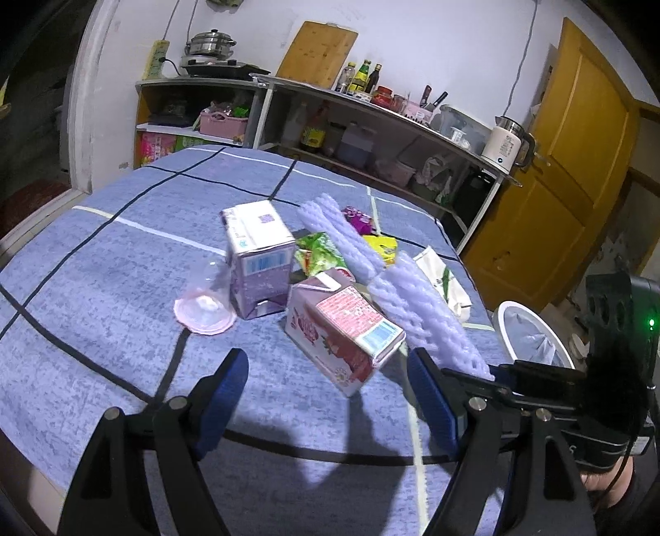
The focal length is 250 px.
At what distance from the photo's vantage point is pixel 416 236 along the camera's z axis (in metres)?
0.40

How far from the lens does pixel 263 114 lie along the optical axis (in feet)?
2.69

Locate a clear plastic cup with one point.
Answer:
(204, 311)

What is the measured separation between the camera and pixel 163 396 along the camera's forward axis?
116 mm

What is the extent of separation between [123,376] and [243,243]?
0.12 meters

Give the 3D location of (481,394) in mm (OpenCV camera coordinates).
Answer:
(90, 65, 118)

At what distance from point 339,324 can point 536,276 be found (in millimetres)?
1599

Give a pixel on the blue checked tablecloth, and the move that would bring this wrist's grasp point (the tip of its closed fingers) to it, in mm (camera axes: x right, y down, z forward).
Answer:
(124, 289), offset (-161, -30, 25)

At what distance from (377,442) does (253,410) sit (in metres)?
0.08

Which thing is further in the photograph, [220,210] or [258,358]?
[220,210]

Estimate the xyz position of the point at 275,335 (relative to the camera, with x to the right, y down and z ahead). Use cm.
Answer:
(-3.7, 3.8, 18.1)

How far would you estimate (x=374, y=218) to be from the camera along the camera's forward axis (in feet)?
1.33

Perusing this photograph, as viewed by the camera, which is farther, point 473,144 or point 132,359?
point 473,144

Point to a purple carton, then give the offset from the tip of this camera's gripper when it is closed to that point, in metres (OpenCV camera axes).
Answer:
[258,256], offset (-0.039, -0.051, 0.013)

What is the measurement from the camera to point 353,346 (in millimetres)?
137

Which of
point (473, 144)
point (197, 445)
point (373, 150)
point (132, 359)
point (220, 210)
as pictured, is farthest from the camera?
point (373, 150)

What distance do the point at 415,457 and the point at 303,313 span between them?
0.410 ft

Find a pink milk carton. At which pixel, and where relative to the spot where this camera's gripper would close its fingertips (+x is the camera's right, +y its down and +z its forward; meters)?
(338, 326), offset (0.007, -0.011, 0.011)

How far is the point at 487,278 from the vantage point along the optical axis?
1.22 m

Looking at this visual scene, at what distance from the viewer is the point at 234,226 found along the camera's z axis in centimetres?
15.0

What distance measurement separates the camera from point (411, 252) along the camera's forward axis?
352 mm
